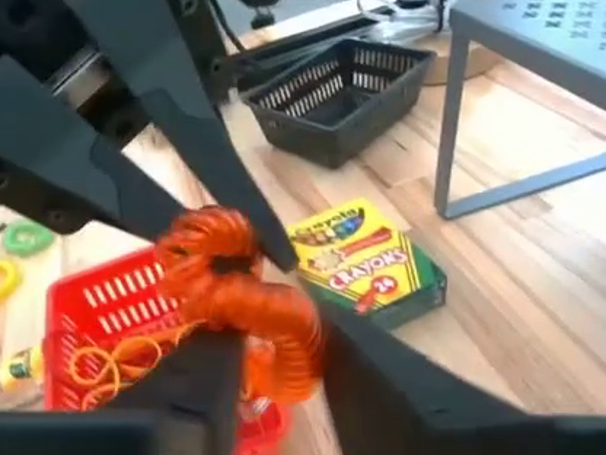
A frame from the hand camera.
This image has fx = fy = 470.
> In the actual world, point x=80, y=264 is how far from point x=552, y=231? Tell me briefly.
The distance from point x=80, y=264 to point x=552, y=231 is 36.6 cm.
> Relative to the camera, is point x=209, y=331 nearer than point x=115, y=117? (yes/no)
Yes.
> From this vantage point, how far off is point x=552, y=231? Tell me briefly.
Relative to the camera, point x=552, y=231 sits at a depth of 35.5 cm.
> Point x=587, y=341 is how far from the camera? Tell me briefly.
The distance between the lens and point x=587, y=341 is 28.8 cm.
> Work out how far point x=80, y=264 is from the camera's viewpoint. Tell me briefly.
Point x=80, y=264 has a depth from the camera of 38.7 cm.
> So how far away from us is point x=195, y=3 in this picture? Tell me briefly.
The z-distance from the camera to point x=195, y=3 is 11.6 cm.
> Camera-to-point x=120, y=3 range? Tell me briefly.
From where the picture was taken, point x=120, y=3 is about 10.0 cm away.
